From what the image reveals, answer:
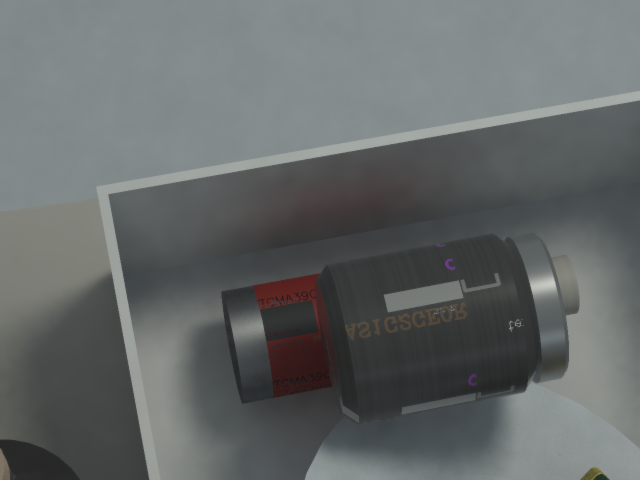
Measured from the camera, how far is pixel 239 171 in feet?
2.877

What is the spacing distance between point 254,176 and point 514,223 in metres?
0.175

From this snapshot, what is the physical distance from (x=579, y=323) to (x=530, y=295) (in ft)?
0.503

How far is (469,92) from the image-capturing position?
204.8cm

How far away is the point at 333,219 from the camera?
965 millimetres

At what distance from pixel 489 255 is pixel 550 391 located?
123mm

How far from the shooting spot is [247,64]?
2048 mm

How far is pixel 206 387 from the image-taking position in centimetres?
96.2

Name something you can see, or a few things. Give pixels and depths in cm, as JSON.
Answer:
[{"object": "jar", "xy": [441, 325], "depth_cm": 82.8}]

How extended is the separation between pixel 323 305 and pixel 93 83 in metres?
1.228

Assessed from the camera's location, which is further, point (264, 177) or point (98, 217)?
point (98, 217)

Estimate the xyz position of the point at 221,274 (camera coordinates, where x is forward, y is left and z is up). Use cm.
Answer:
(98.2, 5.1, -1.8)

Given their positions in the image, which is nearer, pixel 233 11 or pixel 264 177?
pixel 264 177

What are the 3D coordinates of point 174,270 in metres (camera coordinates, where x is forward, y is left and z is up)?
(0.982, 0.075, -0.016)

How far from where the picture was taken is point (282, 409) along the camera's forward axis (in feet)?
3.149

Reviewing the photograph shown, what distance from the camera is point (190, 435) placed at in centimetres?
95.3

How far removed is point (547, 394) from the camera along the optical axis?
936 millimetres
